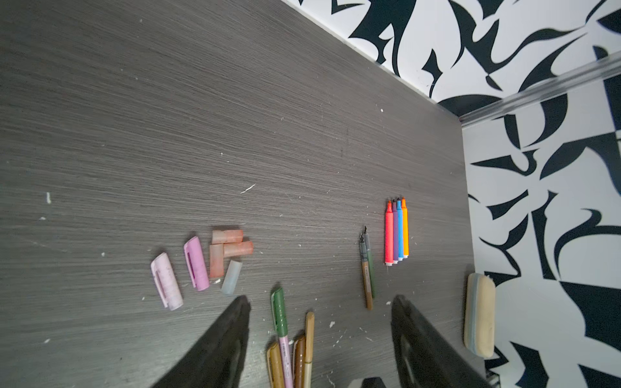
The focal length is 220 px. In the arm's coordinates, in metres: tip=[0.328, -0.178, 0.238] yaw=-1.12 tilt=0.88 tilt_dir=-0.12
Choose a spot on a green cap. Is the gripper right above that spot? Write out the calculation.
Green cap: at (278, 308)
Going straight down, the gripper lands at: (221, 268)
Offset right in the image ≈ 0.078 m
Offset up in the image ≈ -0.054 m
Image right, in the arm's axes = (cos(yaw), sin(yaw)) = (cos(-1.12), sin(-1.12)) = (0.436, -0.900)
Image up, in the arm's axes = (-sin(yaw), cos(yaw)) = (0.900, 0.436)
Move = offset right × image right + offset up × image up = 0.078 × (0.436, -0.900) + (-0.054) × (0.900, 0.436) = (-0.015, -0.094) m
New position = tip + move = (0.328, -0.178) + (-0.015, -0.094) = (0.313, -0.272) m
Distance to move = √((-0.015)² + (-0.094)²) = 0.095 m
Lined up (within 0.02 m)? 0.095 ≥ 0.02, so no
